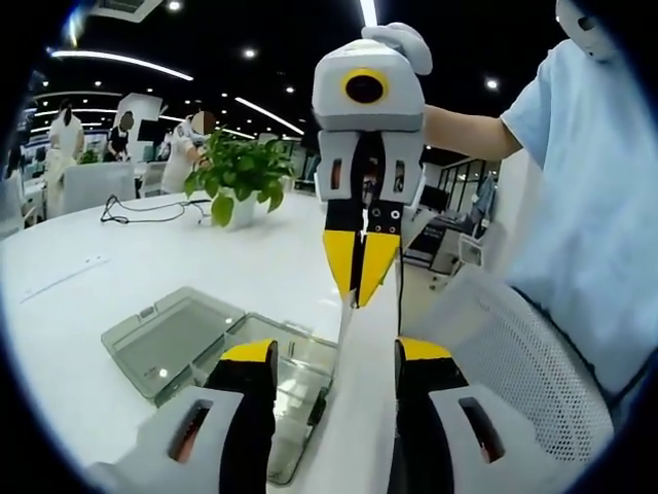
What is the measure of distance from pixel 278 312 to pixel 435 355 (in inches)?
10.80

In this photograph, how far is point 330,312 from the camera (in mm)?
348

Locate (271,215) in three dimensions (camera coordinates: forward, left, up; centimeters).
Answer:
(91.2, 27.2, 13.0)

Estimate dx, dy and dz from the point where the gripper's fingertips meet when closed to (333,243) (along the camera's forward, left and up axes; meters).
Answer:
(0.020, 0.004, 0.060)

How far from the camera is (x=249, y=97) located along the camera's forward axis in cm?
391.6

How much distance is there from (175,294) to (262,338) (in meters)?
0.139

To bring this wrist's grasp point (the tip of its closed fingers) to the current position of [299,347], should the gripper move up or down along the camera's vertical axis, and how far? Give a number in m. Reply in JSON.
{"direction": "down", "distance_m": 0.054}

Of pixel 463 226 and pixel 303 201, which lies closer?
pixel 303 201

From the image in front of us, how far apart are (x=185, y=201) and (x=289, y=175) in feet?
1.909

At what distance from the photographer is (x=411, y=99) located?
0.109m

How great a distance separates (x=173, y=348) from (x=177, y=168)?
186.6cm

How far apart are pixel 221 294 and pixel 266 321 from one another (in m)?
0.139

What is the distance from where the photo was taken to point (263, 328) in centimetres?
22.6

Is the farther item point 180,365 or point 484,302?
point 484,302

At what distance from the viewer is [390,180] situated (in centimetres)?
13.6

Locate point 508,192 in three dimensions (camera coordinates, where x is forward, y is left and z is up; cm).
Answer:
(183.4, -197.9, 59.8)

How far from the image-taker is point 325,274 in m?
0.482

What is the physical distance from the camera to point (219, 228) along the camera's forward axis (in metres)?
0.604

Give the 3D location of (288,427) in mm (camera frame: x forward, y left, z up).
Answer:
(114, 34, -133)

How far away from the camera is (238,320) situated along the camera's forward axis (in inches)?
8.39

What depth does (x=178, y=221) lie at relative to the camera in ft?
1.893

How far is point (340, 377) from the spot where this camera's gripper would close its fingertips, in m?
0.143

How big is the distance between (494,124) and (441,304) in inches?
12.02

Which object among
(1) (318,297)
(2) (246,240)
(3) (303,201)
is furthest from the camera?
(3) (303,201)

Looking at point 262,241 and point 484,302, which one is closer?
point 484,302

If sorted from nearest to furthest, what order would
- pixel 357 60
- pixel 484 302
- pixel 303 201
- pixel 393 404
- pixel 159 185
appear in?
pixel 357 60, pixel 393 404, pixel 484 302, pixel 303 201, pixel 159 185

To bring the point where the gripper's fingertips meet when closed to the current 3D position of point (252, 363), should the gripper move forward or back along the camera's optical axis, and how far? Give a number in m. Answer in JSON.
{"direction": "back", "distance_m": 0.038}
